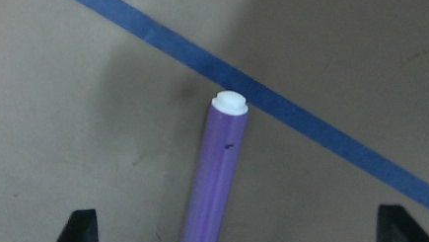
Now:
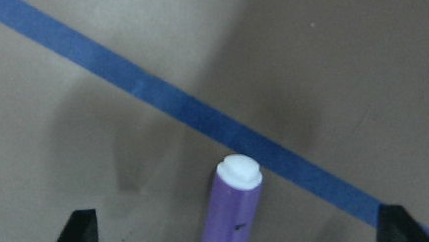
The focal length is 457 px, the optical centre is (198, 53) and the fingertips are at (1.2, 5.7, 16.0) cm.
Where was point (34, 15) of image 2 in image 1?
out of view
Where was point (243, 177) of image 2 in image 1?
[232, 105]
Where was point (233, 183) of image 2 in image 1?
[224, 110]
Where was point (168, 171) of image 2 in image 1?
[172, 104]
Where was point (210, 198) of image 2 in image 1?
[206, 126]
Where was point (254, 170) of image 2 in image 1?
[242, 102]
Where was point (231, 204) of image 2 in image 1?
[223, 128]
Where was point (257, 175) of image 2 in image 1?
[244, 105]
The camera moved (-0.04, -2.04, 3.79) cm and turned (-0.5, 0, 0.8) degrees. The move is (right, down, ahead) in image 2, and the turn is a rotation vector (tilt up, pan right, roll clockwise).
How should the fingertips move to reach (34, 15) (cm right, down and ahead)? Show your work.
In image 1: out of view, so can't triangulate
Depth ≈ 14.6 cm
Right of the camera = (x − centre x) × depth ÷ focal length = (34 − 198) × 14.6 ÷ 457 = -5.2 cm
Down from the camera = (y − centre y) × depth ÷ focal length = (15 − 53) × 14.6 ÷ 457 = -1.2 cm
From the fingertips = (right, down, depth) − fingertips = (-5.2, -1.2, 14.6) − (1.2, 5.7, 16.0) = (-6.4, -6.9, -1.4) cm
Is that point where the fingertips would close? no
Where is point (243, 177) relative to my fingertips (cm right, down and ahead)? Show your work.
In image 1: (232, 105)
Lens distortion: small
Corrected for the turn = (232, 105) rotated by (0.5, 0, -0.8) degrees = (233, 100)
Disparity in y = 100 − 177 = -77 px
Pixels from centre = 100 − 53 = 47 px
Depth = (focal length × move down − pixels from centre × move ahead) ÷ disparity = (457 × (-2.04) − 47 × 3.79) ÷ (-77) = (-932.28 − 178.13) ÷ (-77) = -1110.41 ÷ (-77) = 14.4 cm
Right of the camera = (x − centre x) × depth ÷ focal length = (243 − 198) × 14.4 ÷ 457 = 1.4 cm
Down from the camera = (y − centre y) × depth ÷ focal length = (177 − 53) × 14.4 ÷ 457 = 3.9 cm
From the fingertips = (right, down, depth) − fingertips = (1.4, 3.9, 14.4) − (1.2, 5.7, 16.0) = (0.2, -1.8, -1.6) cm
Is that point where the fingertips would close? no
